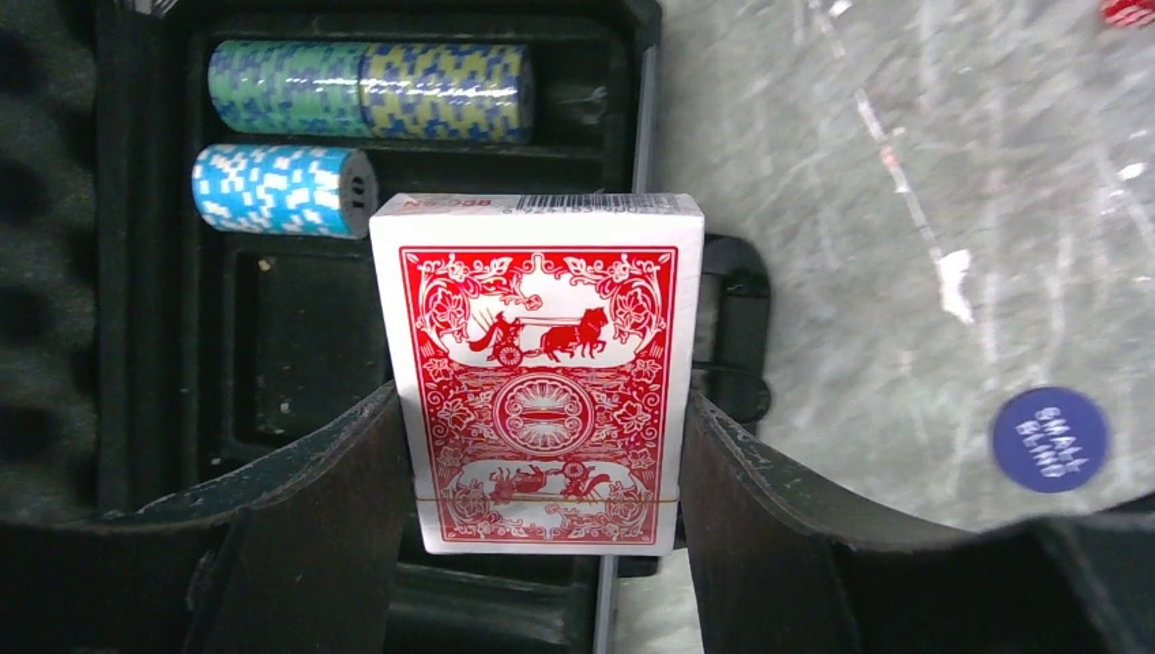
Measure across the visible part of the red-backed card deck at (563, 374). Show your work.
Actual size ≈ 6.4 cm
Edges: (394, 374), (689, 374)
Apparent size = 689 - 394 = 295 px
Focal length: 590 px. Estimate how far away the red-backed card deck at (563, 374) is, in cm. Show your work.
Depth = focal length * actual size / apparent size = 590 * 6.4 / 295 = 12.8 cm
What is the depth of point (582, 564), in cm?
25.2
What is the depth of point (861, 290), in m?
0.268
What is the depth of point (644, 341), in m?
0.122
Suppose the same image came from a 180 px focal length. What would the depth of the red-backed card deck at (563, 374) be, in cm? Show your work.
Depth = focal length * actual size / apparent size = 180 * 6.4 / 295 = 3.9 cm
